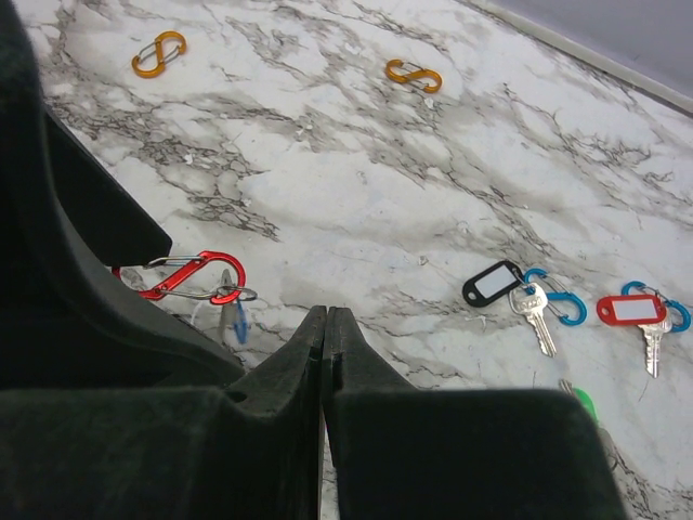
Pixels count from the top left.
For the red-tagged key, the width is 0.9 inches.
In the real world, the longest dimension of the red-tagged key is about 2.0 inches.
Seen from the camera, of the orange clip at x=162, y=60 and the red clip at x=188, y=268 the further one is the orange clip.
